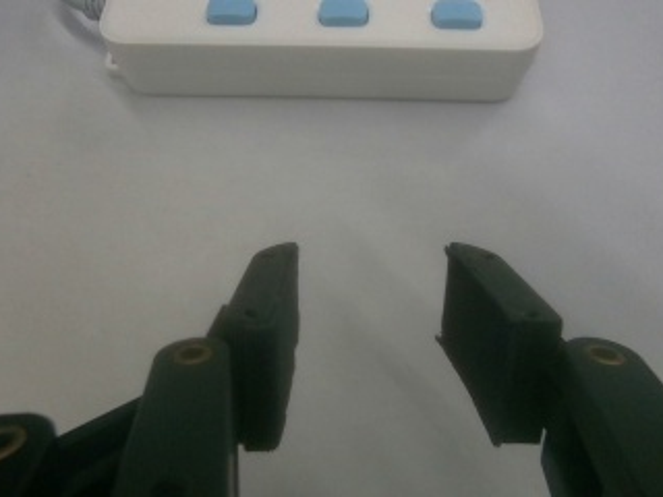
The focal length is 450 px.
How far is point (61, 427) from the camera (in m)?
0.139
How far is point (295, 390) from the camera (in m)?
0.144
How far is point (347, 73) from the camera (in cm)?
17.6
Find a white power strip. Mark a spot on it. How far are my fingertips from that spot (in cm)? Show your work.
Where the fingertips would meet: pixel (368, 274), depth: about 11.2 cm
White power strip: pixel (357, 48), depth: about 16.6 cm
Ahead = object depth - fingertip depth = 16.6 - 11.2 = 5.4 cm
Right of the fingertips: about 0.0 cm
Down from the fingertips: about -8.0 cm
Straight-line distance = sqrt(ahead^2 + right^2 + down^2) = sqrt(5.4^2 + 0.0^2 + (-8.0)^2) = 9.7 cm
